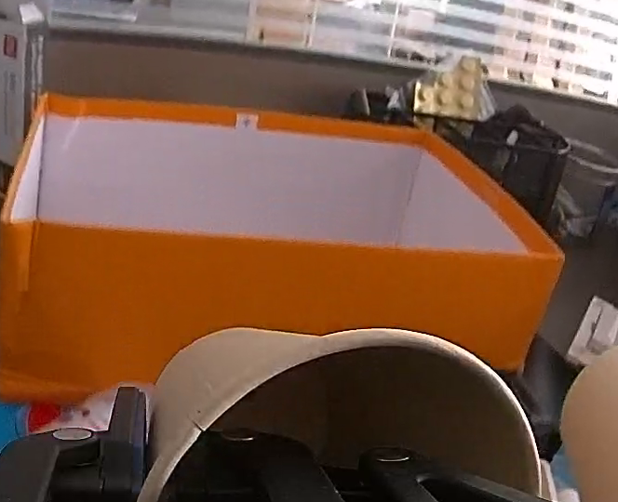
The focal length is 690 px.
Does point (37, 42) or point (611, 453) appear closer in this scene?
point (611, 453)

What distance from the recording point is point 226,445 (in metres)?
0.100

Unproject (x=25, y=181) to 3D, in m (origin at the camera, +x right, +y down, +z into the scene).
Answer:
(-0.147, -0.036, 0.341)

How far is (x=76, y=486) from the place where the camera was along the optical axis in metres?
0.086

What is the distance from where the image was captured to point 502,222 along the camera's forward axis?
1.339 ft

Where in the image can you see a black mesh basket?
(527, 161)

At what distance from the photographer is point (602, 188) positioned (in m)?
0.633

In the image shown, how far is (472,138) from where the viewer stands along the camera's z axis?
1.914 ft

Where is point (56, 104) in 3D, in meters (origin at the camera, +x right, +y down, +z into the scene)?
(-0.165, -0.098, 0.430)

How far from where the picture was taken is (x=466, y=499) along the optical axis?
0.287ft

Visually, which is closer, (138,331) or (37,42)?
(138,331)

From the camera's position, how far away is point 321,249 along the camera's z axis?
1.008 ft

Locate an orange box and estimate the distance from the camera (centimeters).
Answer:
(275,272), 30.6 centimeters

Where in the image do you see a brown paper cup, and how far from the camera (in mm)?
[336, 430], 143 mm

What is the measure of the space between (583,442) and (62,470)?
12.9 centimetres

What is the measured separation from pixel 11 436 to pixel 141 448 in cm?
23.1

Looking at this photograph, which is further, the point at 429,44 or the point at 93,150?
the point at 429,44

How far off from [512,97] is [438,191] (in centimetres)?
22.5

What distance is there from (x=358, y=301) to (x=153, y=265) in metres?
0.098

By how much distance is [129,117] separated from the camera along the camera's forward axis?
0.447m
